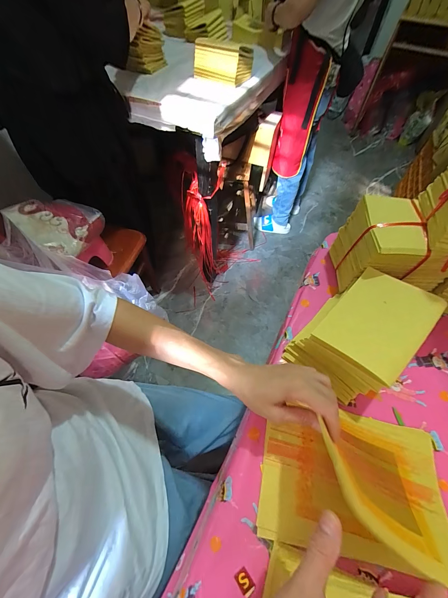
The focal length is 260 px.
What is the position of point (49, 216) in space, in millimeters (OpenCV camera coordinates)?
(-527, -248, 771)

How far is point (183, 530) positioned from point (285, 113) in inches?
56.60

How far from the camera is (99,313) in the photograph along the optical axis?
13.07 inches

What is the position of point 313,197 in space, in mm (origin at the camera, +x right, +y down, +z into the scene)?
(638, -726, 1826)

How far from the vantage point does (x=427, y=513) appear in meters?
0.31

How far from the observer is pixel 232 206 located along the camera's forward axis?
169.2cm

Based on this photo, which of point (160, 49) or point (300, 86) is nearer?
point (160, 49)

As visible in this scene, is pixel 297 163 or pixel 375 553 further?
pixel 297 163

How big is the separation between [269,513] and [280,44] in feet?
5.12

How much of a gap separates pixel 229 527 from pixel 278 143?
1413mm

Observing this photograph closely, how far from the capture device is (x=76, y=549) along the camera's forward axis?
1.105ft

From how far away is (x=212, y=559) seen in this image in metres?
0.30

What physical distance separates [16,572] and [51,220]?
0.79 m

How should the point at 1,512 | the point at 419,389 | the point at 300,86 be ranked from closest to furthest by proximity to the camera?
1. the point at 1,512
2. the point at 419,389
3. the point at 300,86

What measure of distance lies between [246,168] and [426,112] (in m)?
1.79

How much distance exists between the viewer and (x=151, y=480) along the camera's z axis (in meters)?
0.45

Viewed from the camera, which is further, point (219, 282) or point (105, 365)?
point (219, 282)

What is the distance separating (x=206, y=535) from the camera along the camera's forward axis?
310 millimetres

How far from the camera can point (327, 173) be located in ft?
6.22

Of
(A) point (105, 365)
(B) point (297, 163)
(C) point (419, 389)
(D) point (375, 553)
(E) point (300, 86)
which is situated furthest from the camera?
(B) point (297, 163)

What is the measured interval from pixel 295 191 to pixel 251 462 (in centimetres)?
136.4

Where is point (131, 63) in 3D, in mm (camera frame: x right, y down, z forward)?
(-315, -797, 866)

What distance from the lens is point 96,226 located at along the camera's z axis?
0.85 m
